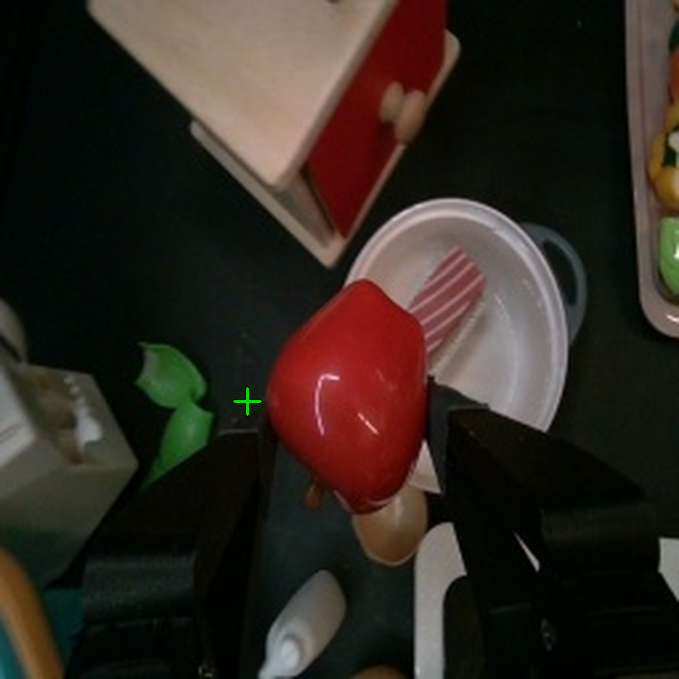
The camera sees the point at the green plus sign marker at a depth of 323 millimetres.
